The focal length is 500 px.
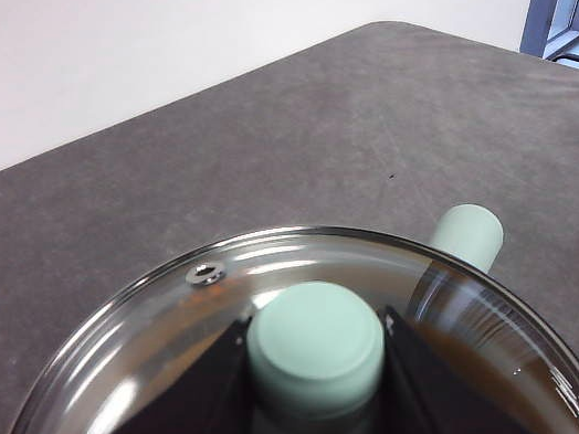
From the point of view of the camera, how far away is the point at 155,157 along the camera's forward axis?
51.9 centimetres

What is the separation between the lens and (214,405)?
0.082 metres

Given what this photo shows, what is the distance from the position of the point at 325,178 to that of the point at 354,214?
0.061m

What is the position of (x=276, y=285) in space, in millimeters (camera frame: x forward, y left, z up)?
(182, 5, -25)

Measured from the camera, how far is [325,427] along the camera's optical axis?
10.8 cm

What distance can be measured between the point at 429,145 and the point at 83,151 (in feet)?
1.182

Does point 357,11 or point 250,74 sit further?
point 357,11

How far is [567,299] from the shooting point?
13.98 inches

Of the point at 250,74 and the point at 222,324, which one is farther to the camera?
the point at 250,74

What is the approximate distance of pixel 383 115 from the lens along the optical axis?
1.890 ft

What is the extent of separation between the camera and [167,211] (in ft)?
1.475

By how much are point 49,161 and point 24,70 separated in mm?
89

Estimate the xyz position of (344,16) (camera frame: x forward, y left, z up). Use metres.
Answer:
(0.765, -0.084, 0.310)

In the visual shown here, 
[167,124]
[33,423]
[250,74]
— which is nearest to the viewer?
[33,423]

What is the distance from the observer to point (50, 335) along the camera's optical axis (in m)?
0.349

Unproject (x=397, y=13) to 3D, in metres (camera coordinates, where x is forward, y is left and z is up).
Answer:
(0.858, -0.187, 0.353)

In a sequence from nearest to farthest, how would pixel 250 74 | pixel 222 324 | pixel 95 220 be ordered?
pixel 222 324 → pixel 95 220 → pixel 250 74

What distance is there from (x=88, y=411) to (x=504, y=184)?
1.369ft

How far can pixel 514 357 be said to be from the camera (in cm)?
15.5

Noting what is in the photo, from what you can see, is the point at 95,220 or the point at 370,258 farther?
the point at 95,220

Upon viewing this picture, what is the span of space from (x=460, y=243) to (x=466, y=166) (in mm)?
282

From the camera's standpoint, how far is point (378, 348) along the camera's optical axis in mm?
98

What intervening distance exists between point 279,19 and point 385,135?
0.254 meters
